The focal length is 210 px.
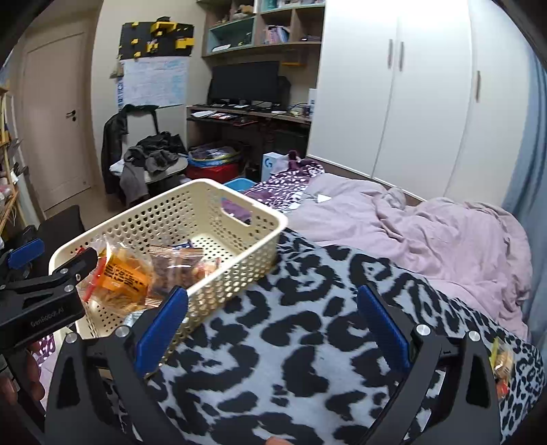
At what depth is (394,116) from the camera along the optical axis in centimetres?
87.4

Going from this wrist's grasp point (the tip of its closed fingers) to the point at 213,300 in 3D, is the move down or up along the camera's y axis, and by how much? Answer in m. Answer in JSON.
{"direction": "down", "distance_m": 0.036}

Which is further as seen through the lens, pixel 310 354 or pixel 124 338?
pixel 310 354

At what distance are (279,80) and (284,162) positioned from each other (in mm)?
762

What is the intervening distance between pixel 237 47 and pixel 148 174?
1408mm

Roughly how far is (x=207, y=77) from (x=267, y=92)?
3.254ft

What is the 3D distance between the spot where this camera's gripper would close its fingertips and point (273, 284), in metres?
0.10

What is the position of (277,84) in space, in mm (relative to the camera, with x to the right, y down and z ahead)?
(34, -1099, 1360)

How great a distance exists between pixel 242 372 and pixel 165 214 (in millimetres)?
259

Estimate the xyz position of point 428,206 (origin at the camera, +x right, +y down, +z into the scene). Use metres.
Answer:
(0.730, -0.094, 0.785)

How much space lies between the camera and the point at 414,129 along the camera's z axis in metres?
0.84

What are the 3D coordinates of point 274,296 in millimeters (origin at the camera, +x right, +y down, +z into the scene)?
(1, 75, 216)

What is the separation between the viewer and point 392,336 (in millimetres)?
67

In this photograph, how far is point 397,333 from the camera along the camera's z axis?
6.5 cm

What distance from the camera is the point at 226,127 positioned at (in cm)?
221.9

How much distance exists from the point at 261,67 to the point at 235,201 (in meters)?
1.64

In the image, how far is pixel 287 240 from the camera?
42.0 centimetres

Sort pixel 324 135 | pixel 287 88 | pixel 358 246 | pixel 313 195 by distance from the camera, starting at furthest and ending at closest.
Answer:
pixel 287 88 > pixel 324 135 > pixel 313 195 > pixel 358 246

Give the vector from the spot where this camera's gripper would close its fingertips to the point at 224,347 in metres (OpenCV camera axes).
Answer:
(-0.045, 0.074, 0.036)

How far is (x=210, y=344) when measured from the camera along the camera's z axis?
165 mm

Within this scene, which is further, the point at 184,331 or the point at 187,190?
the point at 187,190

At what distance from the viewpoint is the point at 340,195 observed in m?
0.80

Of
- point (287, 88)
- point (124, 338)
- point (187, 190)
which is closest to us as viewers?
point (124, 338)

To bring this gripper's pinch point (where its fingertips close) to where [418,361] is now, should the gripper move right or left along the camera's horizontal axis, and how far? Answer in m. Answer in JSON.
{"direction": "right", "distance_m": 0.046}

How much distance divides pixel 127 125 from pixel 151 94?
0.54 m

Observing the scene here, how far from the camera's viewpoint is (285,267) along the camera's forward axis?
244mm

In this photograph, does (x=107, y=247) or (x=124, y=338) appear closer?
(x=124, y=338)
